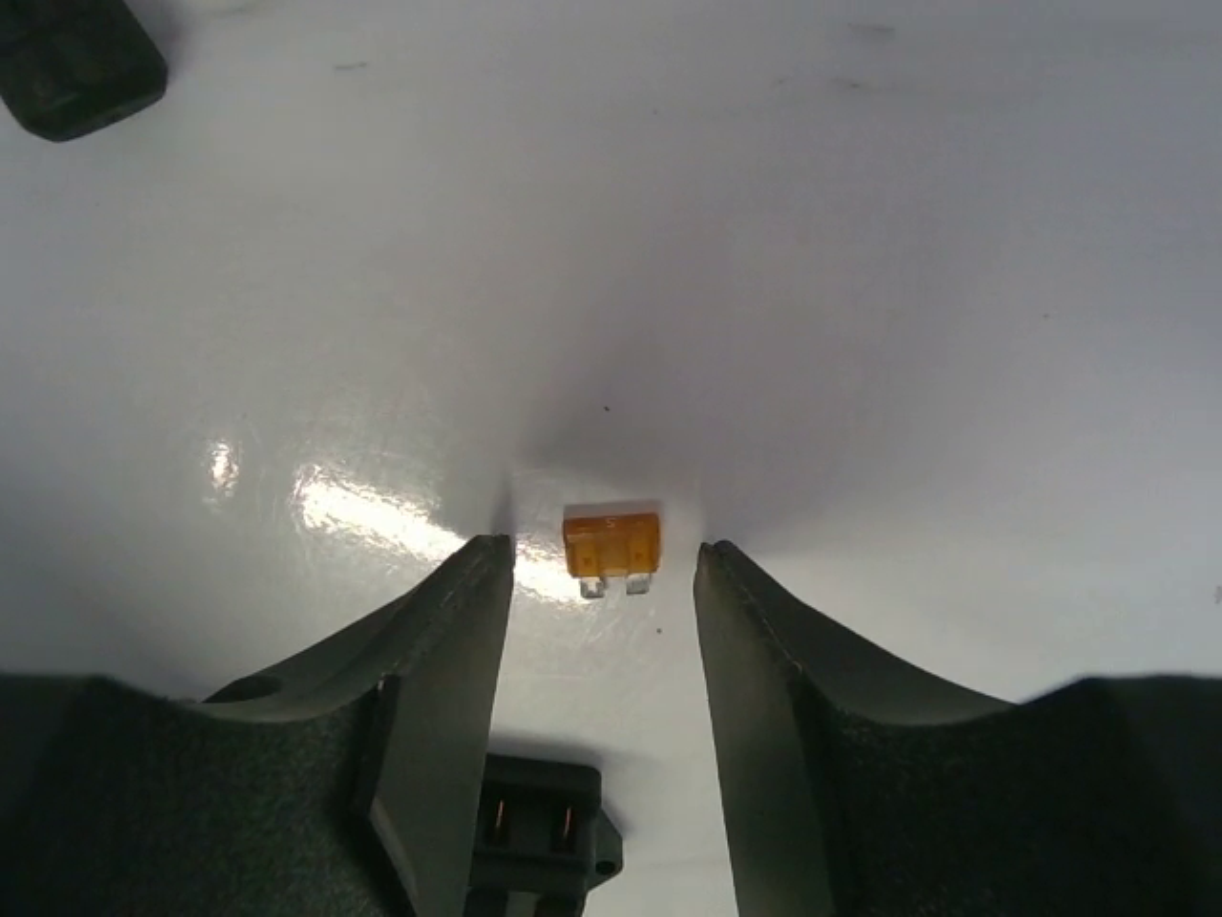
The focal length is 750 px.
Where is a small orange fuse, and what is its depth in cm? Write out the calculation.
Position in the image: (604, 545)
Edge pixels: (567, 558), (660, 552)
Size in pixels = √((660 - 567)² + (558 - 552)²) = 93 px
Real size ≈ 1.8 cm
Depth = focal length × real size / size in pixels = 750 × 1.8 / 93 = 14.5 cm
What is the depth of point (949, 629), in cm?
16.5
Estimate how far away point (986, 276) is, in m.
0.130
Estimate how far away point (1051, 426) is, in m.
0.144
